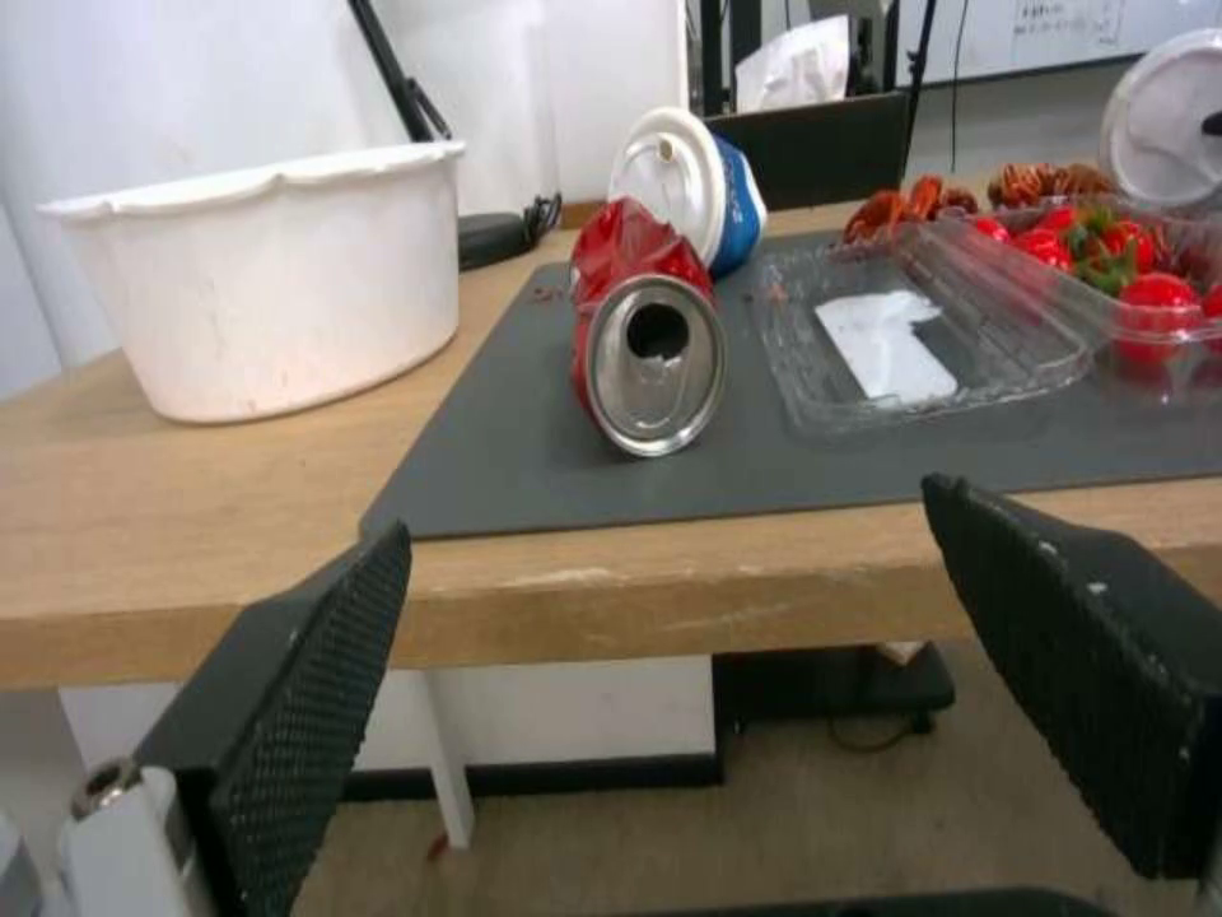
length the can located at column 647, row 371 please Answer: 100 millimetres
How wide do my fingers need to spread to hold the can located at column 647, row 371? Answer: 55 millimetres
